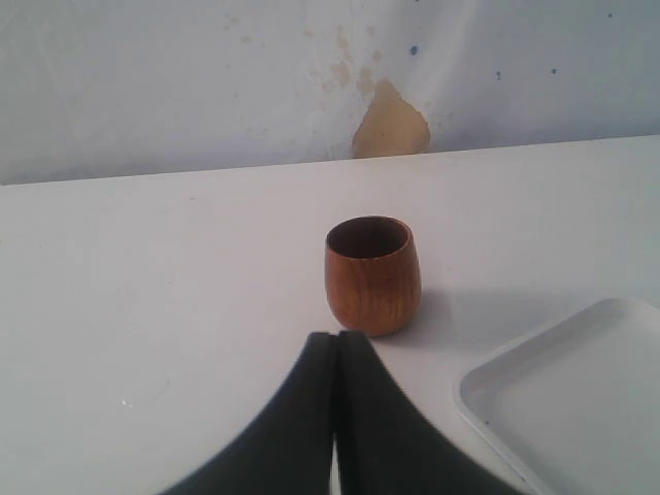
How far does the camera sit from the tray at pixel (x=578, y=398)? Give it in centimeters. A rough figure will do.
Its depth is about 32 cm.
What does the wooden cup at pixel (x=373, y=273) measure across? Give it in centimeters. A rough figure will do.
Looks like 7 cm.
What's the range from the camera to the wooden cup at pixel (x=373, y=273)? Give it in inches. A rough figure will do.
I'd say 14 in.
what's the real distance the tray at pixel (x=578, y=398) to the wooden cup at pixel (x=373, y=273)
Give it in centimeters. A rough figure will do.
The distance is about 15 cm.
